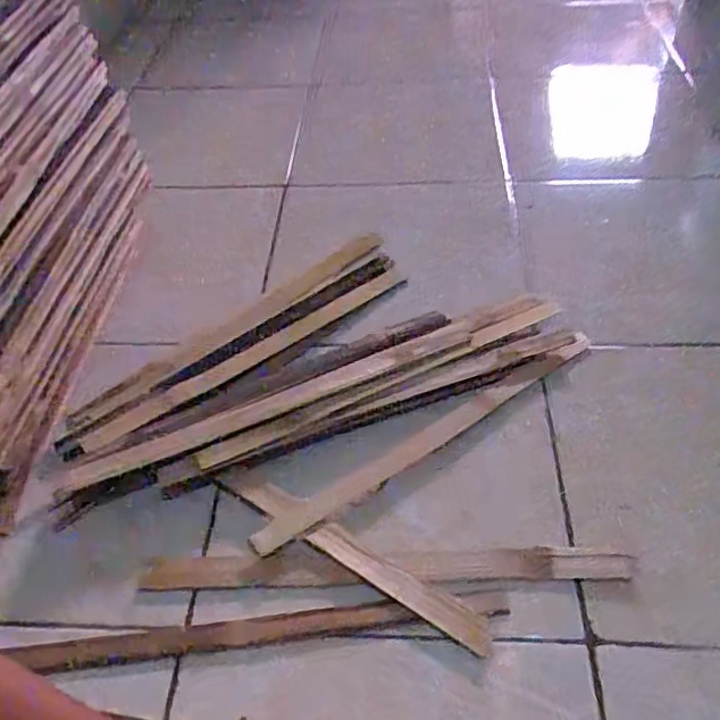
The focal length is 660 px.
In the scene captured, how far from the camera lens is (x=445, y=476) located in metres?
0.578

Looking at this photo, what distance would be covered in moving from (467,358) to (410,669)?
285 millimetres

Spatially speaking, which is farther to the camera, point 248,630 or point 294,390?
point 294,390

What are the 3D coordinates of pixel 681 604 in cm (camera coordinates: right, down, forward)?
(23.9, 18.2, 49.3)

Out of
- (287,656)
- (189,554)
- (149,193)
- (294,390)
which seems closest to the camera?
(287,656)

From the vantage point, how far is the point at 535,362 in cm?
64.1

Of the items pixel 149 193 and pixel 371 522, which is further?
pixel 149 193

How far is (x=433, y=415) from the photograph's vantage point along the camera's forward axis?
61.6 cm

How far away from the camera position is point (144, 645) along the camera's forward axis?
19.56 inches

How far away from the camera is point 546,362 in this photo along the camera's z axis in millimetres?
642

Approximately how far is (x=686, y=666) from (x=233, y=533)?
352 mm

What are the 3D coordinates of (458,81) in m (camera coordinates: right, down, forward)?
(0.076, -0.215, 0.512)

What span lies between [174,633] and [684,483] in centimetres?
42.4

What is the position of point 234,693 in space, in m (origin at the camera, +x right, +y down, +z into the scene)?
(-0.089, 0.236, 0.471)

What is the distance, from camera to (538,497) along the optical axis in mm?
554

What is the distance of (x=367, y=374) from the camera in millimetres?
615

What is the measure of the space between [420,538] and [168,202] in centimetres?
43.2

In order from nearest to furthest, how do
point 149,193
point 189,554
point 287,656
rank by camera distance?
1. point 287,656
2. point 189,554
3. point 149,193

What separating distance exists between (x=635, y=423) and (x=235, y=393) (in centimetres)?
36.6

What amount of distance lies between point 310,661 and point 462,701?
4.37 inches

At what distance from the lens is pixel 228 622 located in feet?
1.658

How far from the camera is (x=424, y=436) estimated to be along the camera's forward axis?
1.974 feet
